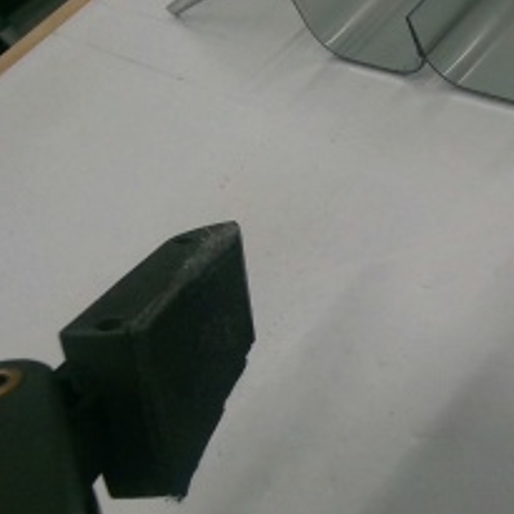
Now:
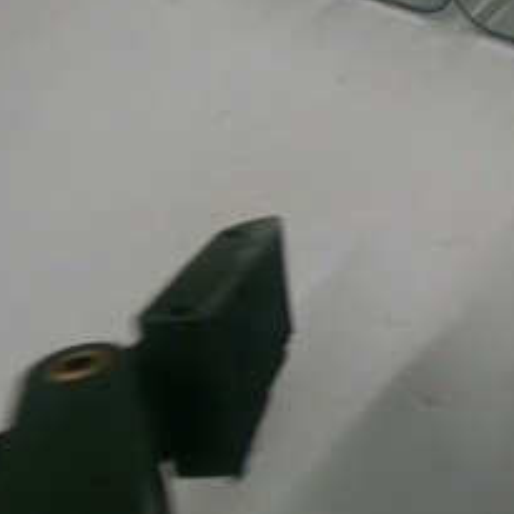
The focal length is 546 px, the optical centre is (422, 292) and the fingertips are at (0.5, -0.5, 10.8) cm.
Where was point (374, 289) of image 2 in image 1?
[366, 332]
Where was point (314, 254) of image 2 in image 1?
[312, 304]
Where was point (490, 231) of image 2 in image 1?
[470, 272]
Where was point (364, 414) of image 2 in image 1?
[360, 450]
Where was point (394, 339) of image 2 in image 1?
[386, 378]
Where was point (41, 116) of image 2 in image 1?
[62, 191]
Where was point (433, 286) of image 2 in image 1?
[420, 327]
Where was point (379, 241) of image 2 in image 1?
[370, 288]
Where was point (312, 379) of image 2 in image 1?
[311, 420]
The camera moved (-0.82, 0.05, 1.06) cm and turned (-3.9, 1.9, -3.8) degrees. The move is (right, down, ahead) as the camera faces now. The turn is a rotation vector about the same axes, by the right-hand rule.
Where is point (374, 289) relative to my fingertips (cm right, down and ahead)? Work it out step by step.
In image 1: (366, 332)
Lens distortion: small
Without the rotation = (366, 332) rotated by (3.9, -1.9, 3.8) degrees = (346, 290)
Disparity in x = 346 − 374 = -28 px
Pixels from centre = 346 − 422 = -76 px
Depth = (focal length × move right − pixels from centre × move ahead) / disparity = (546 × (-0.82) − (-76) × 1.06) / (-28) = (-447.72 − (-80.56)) / (-28) = -367.16 / (-28) = 13.1 cm
Right of the camera = (x − centre x) × depth / focal length = (374 − 422) × 13.1 / 546 = -1.2 cm
Down from the camera = (y − centre y) × depth / focal length = (289 − 292) × 13.1 / 546 = -0.1 cm
From the fingertips = (right, down, depth) − fingertips = (-1.2, -0.1, 13.1) − (0.5, -0.5, 10.8) = (-1.7, 0.4, 2.3) cm
Between the fingers? no
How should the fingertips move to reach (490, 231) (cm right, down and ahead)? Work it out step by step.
In image 1: (470, 272)
Lens distortion: small
Without the rotation = (470, 272) rotated by (3.9, -1.9, 3.8) degrees = (454, 237)
Disparity in x = 454 − 490 = -36 px
Pixels from centre = 454 − 422 = 32 px
Depth = (focal length × move right − pixels from centre × move ahead) / disparity = (546 × (-0.82) − 32 × 1.06) / (-36) = (-447.72 − 33.92) / (-36) = -481.64 / (-36) = 13.4 cm
Right of the camera = (x − centre x) × depth / focal length = (490 − 422) × 13.4 / 546 = 1.7 cm
Down from the camera = (y − centre y) × depth / focal length = (231 − 292) × 13.4 / 546 = -1.5 cm
From the fingertips = (right, down, depth) − fingertips = (1.7, -1.5, 13.4) − (0.5, -0.5, 10.8) = (1.2, -1.0, 2.6) cm
Between the fingers? no
